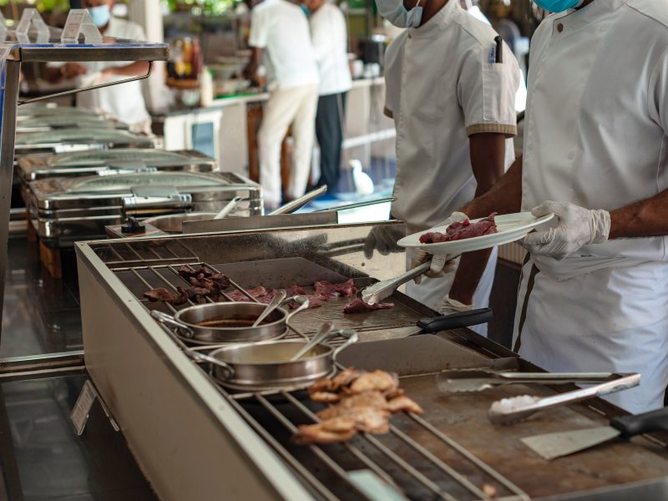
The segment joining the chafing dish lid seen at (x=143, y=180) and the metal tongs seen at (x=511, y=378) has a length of 1.71 m.
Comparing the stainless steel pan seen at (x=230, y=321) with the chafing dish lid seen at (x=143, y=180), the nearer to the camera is the stainless steel pan.
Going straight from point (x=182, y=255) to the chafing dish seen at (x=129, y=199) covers 0.65 m.
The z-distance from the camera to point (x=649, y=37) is 2.79 m.
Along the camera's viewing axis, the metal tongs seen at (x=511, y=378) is 2.28 m out.
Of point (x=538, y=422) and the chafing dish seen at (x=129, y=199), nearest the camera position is point (x=538, y=422).
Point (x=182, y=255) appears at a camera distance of 2.90 m.
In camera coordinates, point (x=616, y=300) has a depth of 2.90 m.
